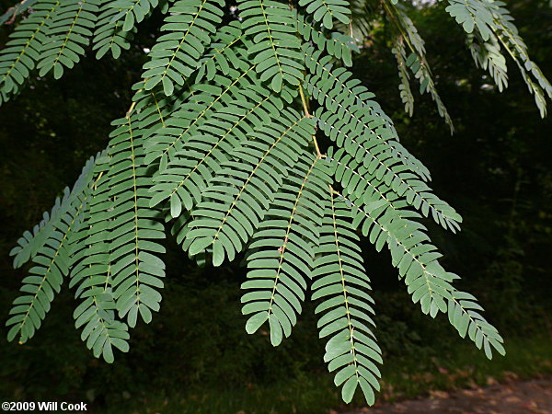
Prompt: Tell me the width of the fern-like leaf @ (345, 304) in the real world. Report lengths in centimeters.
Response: It measures about 2.7 centimeters.

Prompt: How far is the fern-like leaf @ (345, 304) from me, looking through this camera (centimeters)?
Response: The fern-like leaf @ (345, 304) sits about 31.3 centimeters away.

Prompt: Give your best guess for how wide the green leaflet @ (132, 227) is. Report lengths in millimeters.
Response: Looks like 25 millimeters.

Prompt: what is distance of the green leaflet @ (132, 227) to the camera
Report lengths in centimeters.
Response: Roughly 31.8 centimeters from the viewpoint.

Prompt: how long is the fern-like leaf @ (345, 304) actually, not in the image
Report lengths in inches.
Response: It's 4.0 inches long.

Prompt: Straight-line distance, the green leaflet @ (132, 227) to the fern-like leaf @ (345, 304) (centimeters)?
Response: It comes to 10.6 centimeters.

